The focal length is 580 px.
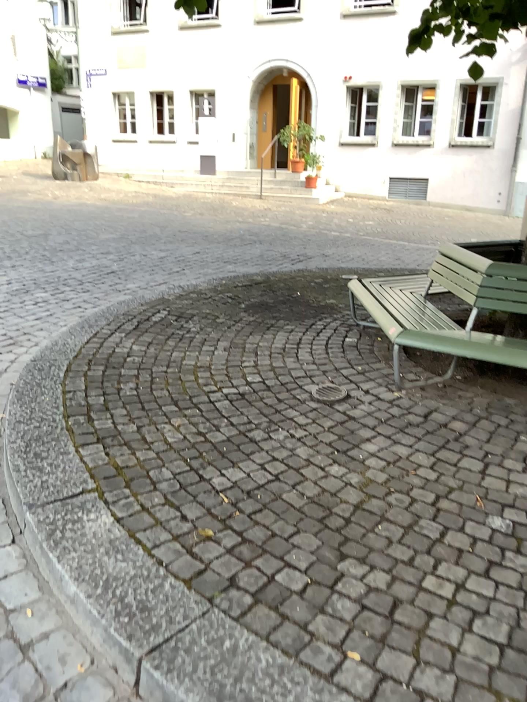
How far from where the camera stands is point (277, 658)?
1.57 meters

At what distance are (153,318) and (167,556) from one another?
113 inches

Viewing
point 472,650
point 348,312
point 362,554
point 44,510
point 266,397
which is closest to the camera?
point 472,650

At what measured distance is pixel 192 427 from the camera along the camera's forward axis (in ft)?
9.45

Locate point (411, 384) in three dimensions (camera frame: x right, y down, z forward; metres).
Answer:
(0.88, 0.21, 3.46)

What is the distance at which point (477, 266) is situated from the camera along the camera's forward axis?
3.46 m

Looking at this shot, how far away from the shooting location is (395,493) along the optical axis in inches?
93.4

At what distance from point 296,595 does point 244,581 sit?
171mm

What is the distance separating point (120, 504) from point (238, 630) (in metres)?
0.76

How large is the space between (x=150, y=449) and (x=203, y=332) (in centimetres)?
182

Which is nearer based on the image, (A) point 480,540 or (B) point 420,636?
(B) point 420,636

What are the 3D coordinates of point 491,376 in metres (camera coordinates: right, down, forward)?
(1.44, 0.17, 3.70)

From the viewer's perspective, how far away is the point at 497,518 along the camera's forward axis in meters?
2.25

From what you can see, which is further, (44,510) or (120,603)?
(44,510)

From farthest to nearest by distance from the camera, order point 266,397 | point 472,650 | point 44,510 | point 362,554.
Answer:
point 266,397
point 44,510
point 362,554
point 472,650

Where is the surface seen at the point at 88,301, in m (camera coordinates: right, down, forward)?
(-1.49, -0.40, 4.88)

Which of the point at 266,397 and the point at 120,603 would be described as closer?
the point at 120,603

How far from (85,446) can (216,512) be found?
2.50 ft

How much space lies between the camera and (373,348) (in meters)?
4.07

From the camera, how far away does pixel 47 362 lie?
140 inches

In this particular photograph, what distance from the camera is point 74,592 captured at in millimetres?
1787

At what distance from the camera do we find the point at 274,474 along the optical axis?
250 cm

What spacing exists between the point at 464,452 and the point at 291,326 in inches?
83.4
